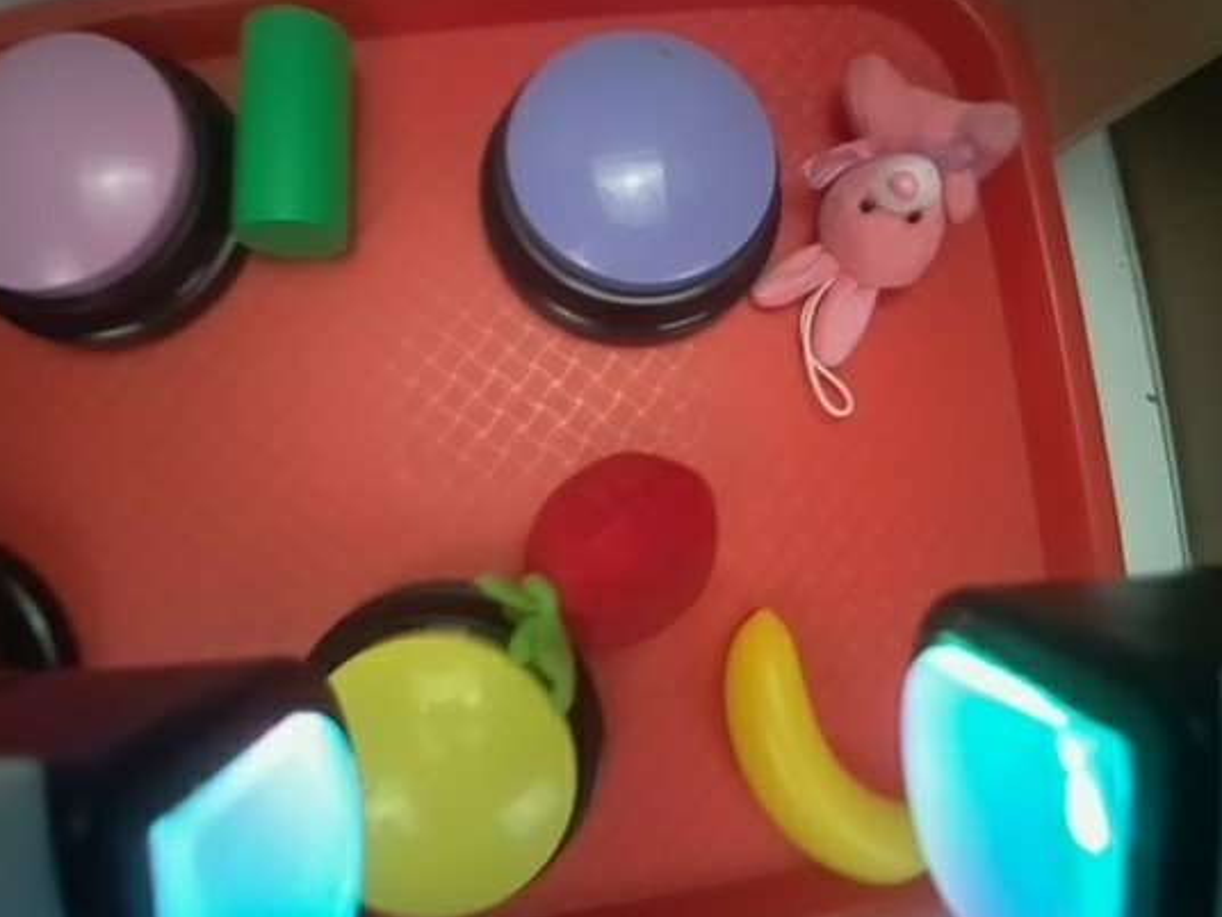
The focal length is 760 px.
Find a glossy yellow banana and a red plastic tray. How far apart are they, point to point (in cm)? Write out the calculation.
Glossy yellow banana: pixel (844, 824), depth ≈ 19.6 cm
Red plastic tray: pixel (359, 434), depth ≈ 21.3 cm
Difference across the image ≈ 17.0 cm
Depth difference = 21.3 − 19.6 = 1.7 cm
Distance = √(difference across the image² + depth difference²) = √(17.0² + 1.7²) = 17.1 cm
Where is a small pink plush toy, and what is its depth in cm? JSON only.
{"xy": [906, 179], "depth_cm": 19.5}
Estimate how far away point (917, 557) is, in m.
0.231
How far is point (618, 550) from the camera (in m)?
0.175
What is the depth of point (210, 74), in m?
0.216
